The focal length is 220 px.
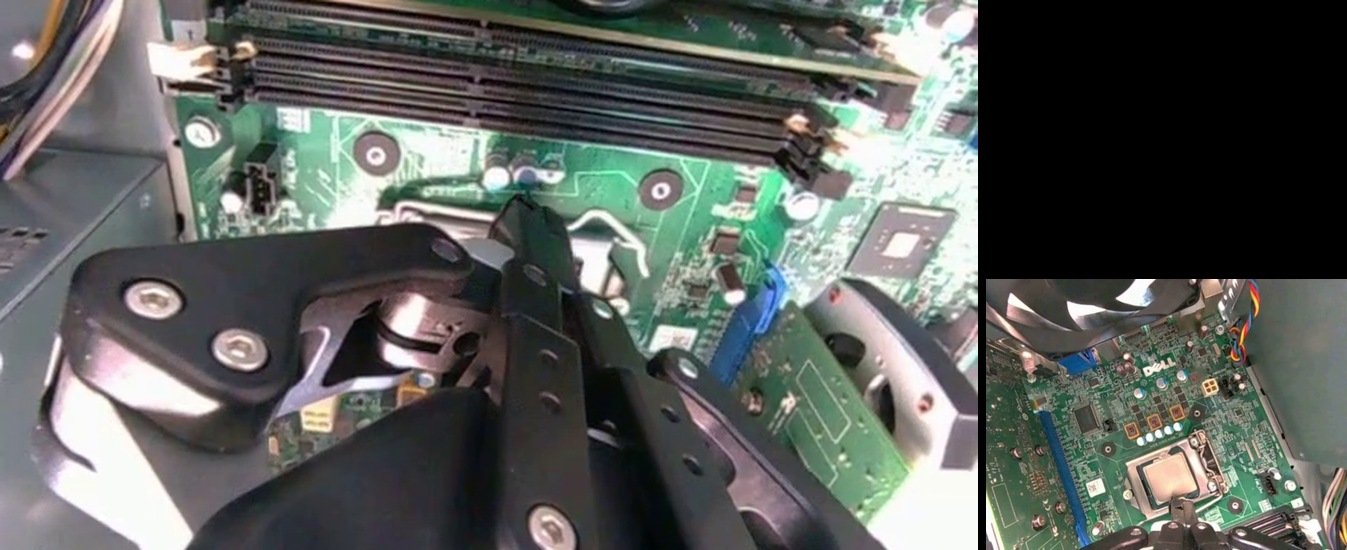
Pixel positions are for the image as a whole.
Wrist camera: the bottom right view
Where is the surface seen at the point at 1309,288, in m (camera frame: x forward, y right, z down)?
(0.101, 0.066, -0.059)

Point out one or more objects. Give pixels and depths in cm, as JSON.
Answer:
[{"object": "open socket", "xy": [1207, 458], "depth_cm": 17.1}, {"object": "green motherboard", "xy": [1088, 466], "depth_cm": 17.7}, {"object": "cpu", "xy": [1169, 476], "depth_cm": 16.7}]

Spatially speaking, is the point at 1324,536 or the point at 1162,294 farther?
the point at 1324,536

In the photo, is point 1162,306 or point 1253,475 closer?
point 1162,306

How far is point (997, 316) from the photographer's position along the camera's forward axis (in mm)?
91

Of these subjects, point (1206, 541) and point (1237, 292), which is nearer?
point (1206, 541)

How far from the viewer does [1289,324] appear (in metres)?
0.12

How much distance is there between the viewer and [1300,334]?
0.389ft

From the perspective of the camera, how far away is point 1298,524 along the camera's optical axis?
0.15 metres

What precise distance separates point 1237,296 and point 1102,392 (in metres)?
0.13

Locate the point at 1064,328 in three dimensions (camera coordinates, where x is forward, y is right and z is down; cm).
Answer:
(11.9, -5.5, -4.8)

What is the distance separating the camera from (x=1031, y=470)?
0.456 feet

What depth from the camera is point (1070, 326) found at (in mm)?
119

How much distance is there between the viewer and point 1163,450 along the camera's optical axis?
171 millimetres

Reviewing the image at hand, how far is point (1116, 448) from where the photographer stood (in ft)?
0.58

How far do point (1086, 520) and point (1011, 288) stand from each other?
0.511 ft

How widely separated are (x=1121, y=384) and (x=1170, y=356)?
46 millimetres

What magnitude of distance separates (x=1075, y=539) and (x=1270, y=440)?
0.16 metres
